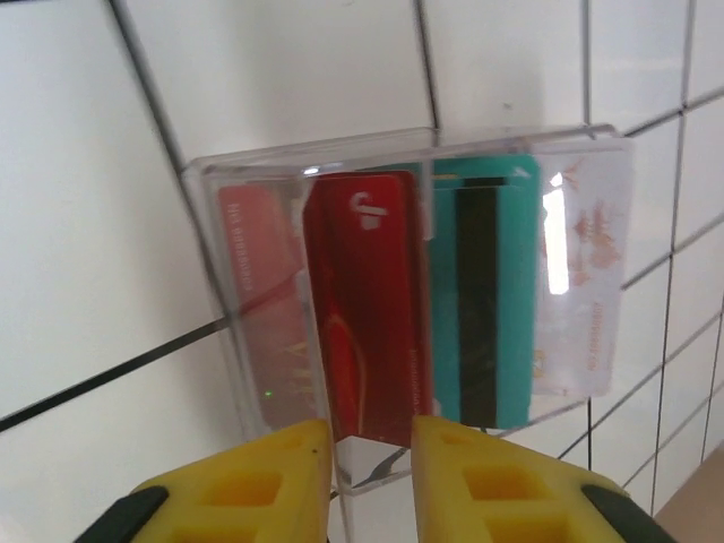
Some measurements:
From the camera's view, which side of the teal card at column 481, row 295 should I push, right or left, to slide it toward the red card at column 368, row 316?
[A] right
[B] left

A

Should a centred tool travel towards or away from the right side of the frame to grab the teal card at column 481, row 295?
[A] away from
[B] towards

B

